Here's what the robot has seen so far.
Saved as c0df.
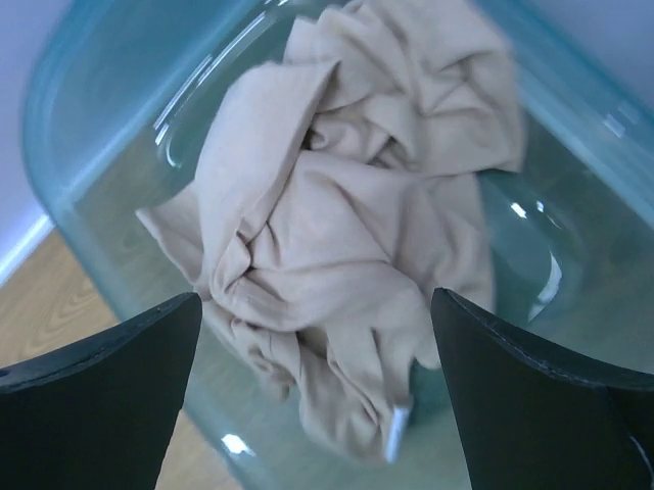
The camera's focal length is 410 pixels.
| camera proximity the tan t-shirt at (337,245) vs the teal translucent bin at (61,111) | The tan t-shirt. |
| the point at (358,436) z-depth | 23.1cm. |
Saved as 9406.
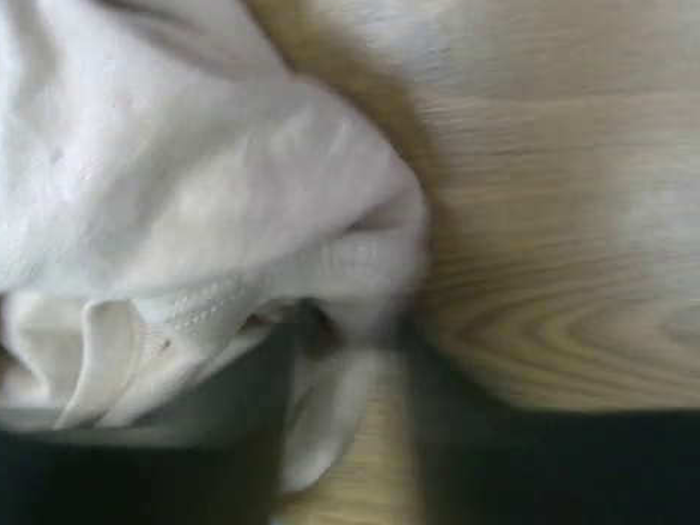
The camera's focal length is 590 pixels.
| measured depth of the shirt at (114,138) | 10.4cm. |
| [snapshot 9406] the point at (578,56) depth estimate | 11.5cm. |
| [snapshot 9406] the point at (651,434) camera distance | 3.3cm. |
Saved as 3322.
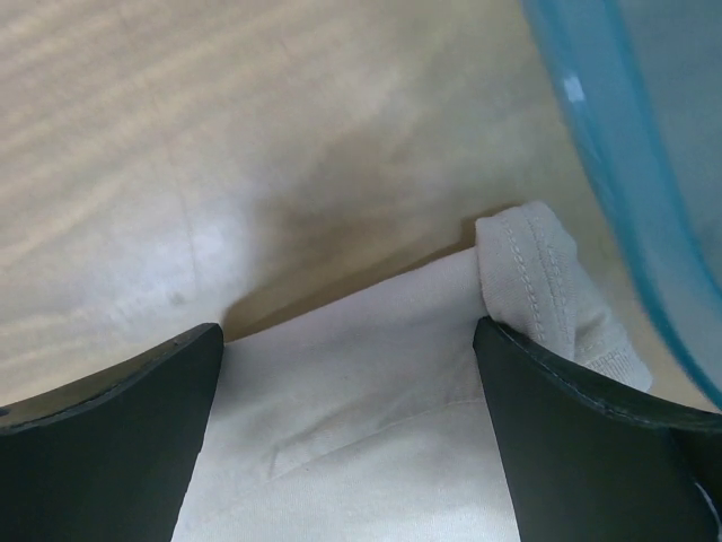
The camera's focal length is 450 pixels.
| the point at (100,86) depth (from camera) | 14.2cm. |
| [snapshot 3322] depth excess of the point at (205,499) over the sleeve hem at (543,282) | 2.8cm. |
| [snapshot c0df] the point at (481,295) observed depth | 22.7cm. |
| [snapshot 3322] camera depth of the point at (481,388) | 15.0cm. |
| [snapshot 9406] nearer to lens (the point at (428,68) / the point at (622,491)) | The point at (622,491). |
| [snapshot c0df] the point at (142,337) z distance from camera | 10.3cm. |
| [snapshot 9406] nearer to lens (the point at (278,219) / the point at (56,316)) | The point at (278,219). |
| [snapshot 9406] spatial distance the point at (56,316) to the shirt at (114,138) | 6.2cm. |
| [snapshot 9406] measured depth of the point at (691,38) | 10.6cm. |
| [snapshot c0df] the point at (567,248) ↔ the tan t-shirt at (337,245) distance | 13.4cm. |
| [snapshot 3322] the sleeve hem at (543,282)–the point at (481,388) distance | 4.3cm. |
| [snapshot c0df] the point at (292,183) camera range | 21.6cm. |
